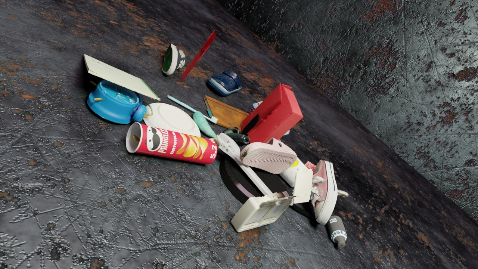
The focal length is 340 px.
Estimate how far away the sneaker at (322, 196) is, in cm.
104.1
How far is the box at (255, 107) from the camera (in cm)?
134.4
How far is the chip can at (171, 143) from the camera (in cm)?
83.5
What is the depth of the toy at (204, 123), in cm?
106.0
